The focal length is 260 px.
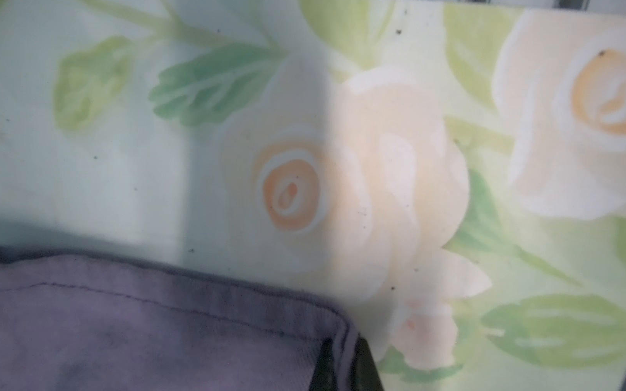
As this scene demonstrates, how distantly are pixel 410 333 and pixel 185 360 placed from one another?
91 millimetres

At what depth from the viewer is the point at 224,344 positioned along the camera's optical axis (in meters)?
0.11

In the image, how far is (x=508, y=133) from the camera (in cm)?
7.3

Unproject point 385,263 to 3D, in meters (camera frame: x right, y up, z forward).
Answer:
(0.026, -0.022, 0.088)

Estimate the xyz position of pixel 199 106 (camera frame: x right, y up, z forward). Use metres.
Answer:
(-0.039, 0.029, 0.096)

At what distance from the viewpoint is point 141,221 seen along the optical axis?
0.11 m

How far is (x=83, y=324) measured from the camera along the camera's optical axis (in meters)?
0.12

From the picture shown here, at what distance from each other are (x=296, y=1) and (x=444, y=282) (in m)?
0.10

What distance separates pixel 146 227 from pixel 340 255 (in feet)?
0.25

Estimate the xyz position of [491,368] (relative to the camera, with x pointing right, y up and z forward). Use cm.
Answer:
(6.3, -5.7, 8.4)

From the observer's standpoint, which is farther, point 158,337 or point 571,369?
point 158,337

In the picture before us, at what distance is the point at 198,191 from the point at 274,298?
4.6 cm

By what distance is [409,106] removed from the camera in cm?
7.9

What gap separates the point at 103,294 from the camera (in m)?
0.12

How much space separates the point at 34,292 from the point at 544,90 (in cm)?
20.2

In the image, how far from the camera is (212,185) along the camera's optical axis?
10.0cm

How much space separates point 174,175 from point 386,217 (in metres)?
0.08

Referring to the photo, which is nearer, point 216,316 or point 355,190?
point 355,190

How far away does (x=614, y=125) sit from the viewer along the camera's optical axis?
0.07 metres

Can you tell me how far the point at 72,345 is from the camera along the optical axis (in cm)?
12.4

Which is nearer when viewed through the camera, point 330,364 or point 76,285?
point 330,364
